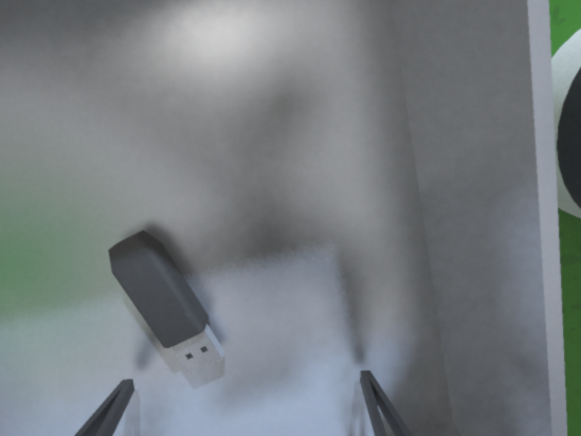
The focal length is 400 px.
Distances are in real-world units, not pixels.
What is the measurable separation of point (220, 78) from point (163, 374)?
0.10 metres

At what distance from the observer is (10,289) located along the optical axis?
0.12 meters

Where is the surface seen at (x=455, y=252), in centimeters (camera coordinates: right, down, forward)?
(4.0, 0.9, 9.8)

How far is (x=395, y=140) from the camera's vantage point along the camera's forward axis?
0.11 metres

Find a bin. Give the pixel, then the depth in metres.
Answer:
[280,215], 0.118 metres

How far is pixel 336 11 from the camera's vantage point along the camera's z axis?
0.10 meters

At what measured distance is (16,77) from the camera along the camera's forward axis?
10.7cm

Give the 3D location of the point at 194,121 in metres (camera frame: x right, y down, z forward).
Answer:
(-0.027, -0.027, 0.111)

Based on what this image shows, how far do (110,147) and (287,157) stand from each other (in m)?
0.05

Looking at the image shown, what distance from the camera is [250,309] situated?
0.415ft

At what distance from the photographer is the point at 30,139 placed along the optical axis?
0.366ft

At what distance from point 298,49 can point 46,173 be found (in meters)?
0.08

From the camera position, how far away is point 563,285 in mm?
129

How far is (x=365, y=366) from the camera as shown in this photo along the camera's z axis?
0.435 feet

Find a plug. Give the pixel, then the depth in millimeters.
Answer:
(164,300), 114 millimeters

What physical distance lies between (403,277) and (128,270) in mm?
82
